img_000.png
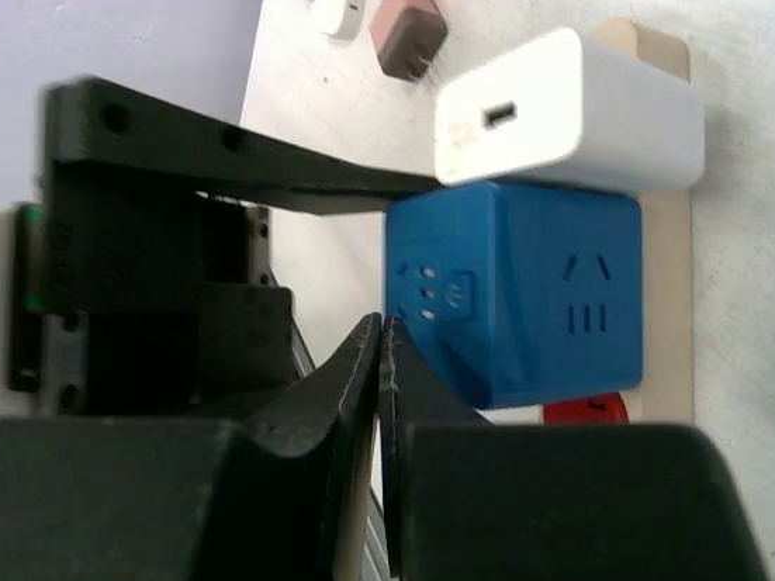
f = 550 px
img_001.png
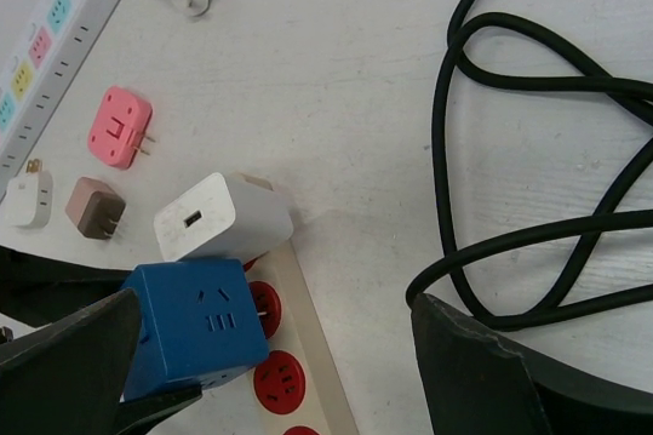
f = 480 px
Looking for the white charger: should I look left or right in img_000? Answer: right
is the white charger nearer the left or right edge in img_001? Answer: left
